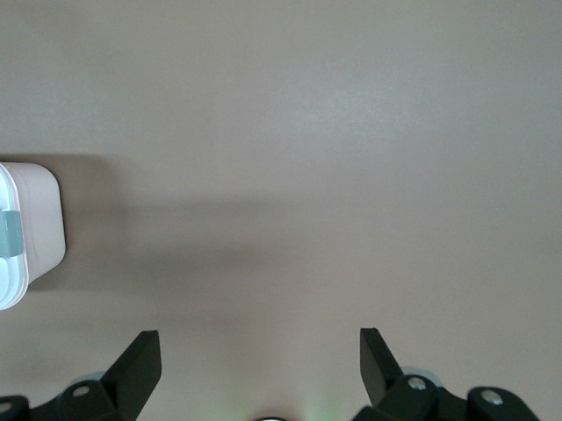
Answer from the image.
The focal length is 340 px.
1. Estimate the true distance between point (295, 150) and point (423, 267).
0.320 m
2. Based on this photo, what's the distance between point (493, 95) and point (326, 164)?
0.302 m
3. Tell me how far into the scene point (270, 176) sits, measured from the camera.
0.602 m
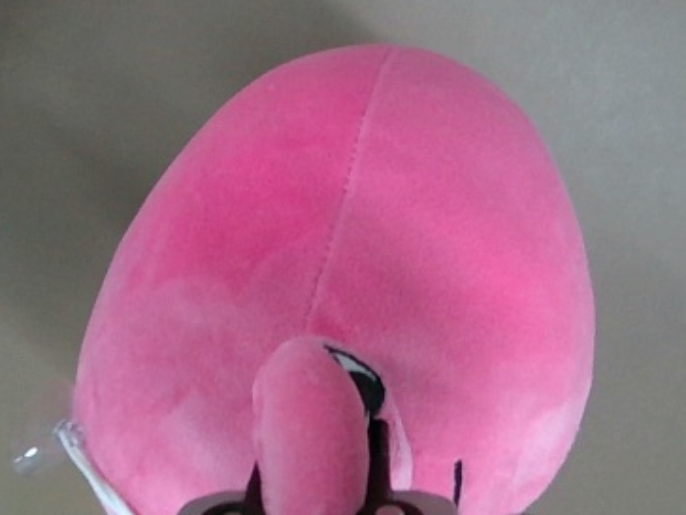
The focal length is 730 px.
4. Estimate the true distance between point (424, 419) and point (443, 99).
0.090 m
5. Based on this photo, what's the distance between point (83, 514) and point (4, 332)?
0.148 m
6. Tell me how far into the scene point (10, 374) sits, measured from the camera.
0.542 m
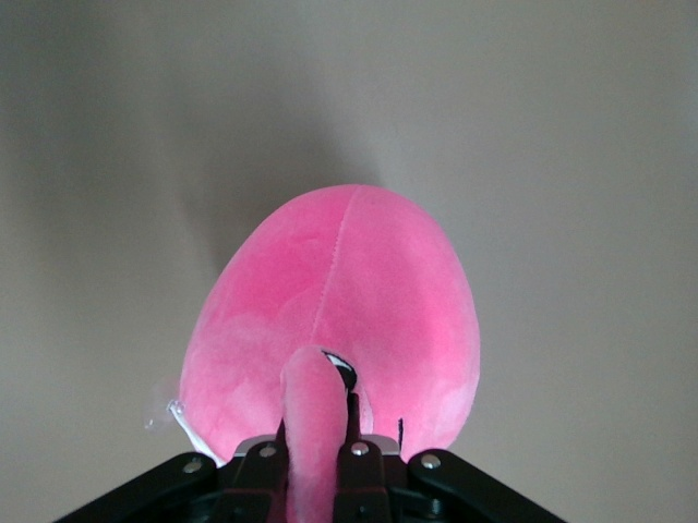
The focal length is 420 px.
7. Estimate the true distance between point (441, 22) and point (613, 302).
0.317 m
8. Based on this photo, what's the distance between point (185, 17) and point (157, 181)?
0.148 m
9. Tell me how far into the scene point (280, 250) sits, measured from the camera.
0.202 m
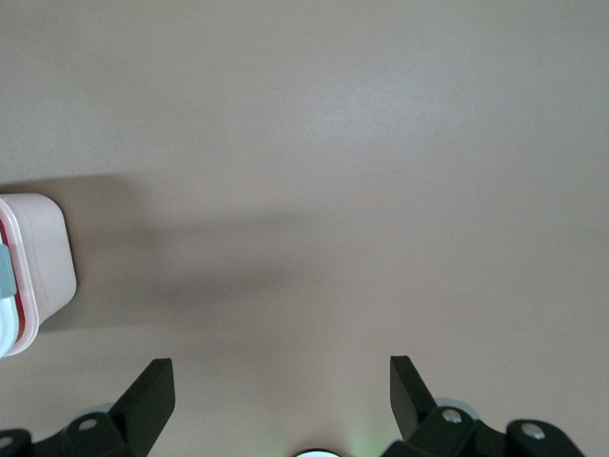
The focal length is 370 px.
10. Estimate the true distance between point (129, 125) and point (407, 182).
0.451 m
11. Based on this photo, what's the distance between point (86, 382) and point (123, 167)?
0.404 m
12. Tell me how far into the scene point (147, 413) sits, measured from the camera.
0.125 m
